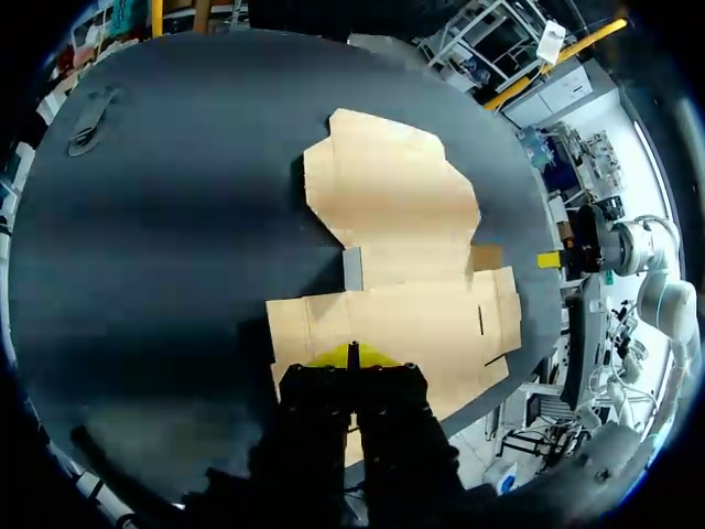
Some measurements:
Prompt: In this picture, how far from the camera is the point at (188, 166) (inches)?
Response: I'd say 6.6 inches.

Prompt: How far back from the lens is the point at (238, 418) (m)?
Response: Maybe 0.146 metres.

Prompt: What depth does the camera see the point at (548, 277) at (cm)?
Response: About 43.7 centimetres from the camera.

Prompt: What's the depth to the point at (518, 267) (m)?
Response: Its depth is about 0.359 metres.

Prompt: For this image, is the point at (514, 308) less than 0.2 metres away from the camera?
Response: no

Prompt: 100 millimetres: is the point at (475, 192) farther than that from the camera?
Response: yes

